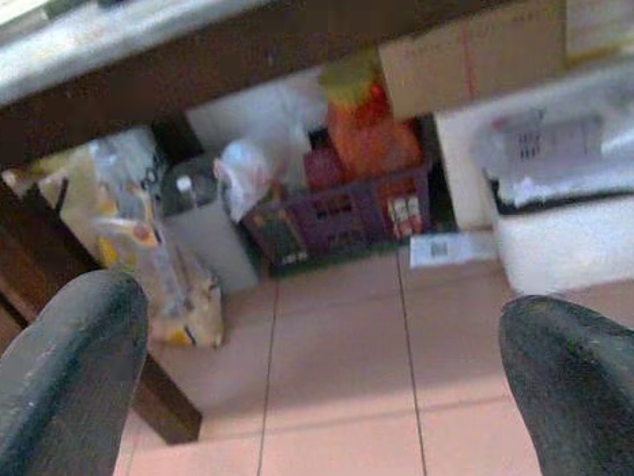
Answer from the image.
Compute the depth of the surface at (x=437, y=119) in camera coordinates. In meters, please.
I'd estimate 1.040 meters.

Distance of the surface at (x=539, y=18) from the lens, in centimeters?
Somewhere near 95.2 centimeters.

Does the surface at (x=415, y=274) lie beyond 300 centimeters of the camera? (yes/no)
No.

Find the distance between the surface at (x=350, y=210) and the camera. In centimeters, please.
I'd estimate 119.9 centimeters.

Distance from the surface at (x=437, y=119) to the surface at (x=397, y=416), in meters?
That's roughly 0.538 meters.

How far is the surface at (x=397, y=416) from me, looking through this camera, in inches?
It's about 37.4 inches away.

